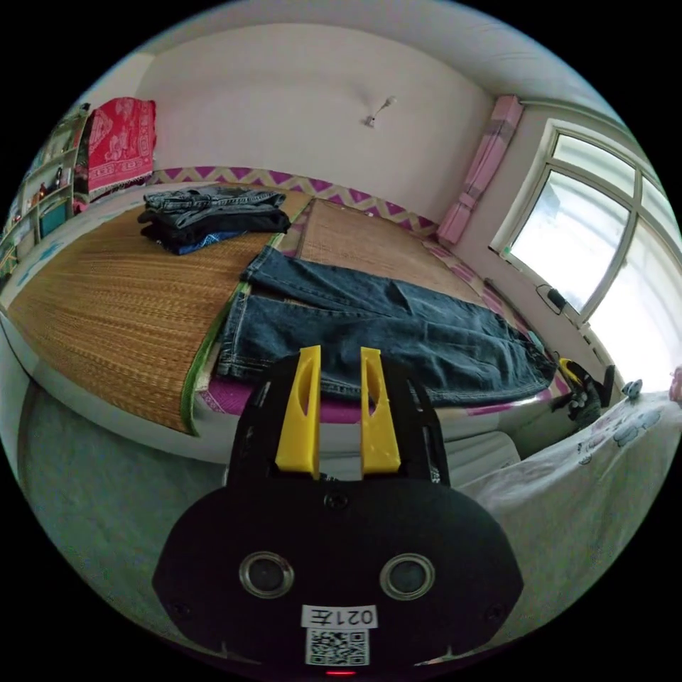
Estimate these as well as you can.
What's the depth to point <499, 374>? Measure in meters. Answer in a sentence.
From where the picture was taken, point <499, 374> is about 0.446 m away.
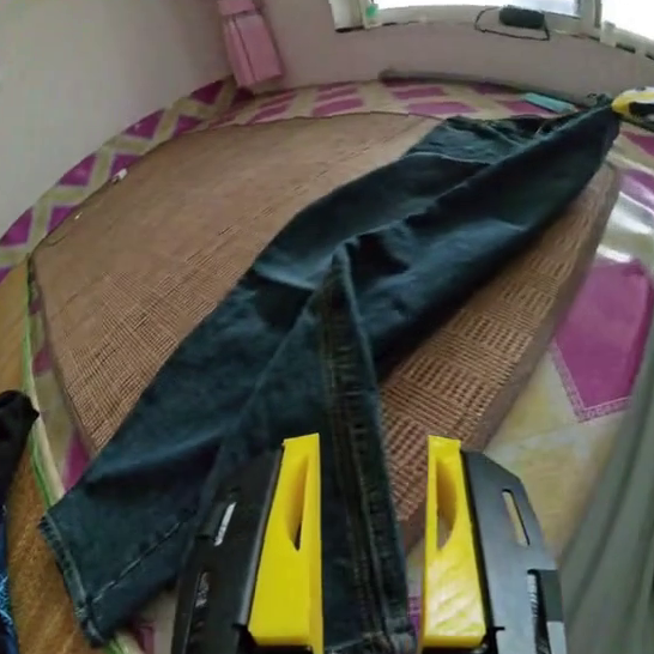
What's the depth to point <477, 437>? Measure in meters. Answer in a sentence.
From where the picture was taken, point <477, 437> is about 0.238 m away.
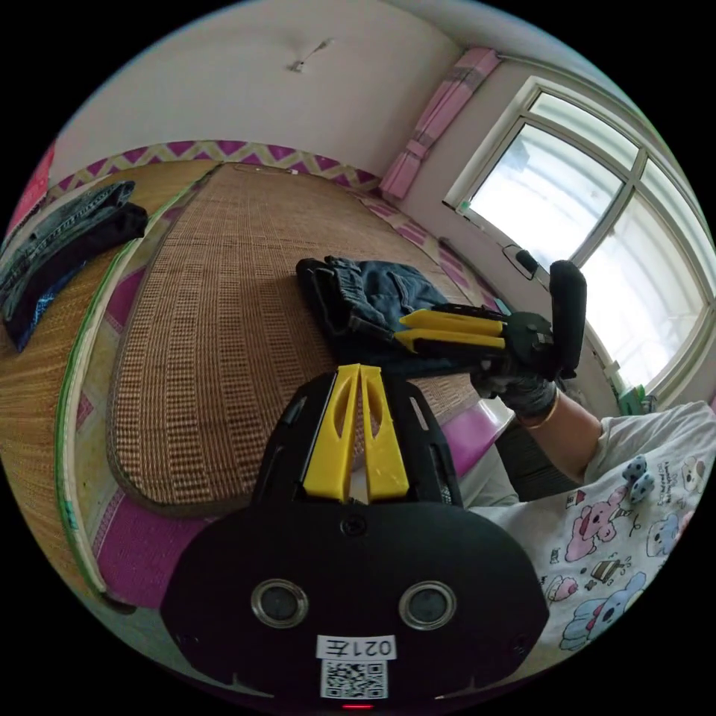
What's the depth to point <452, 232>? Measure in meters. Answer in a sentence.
From where the picture was taken, point <452, 232> is about 1.319 m away.
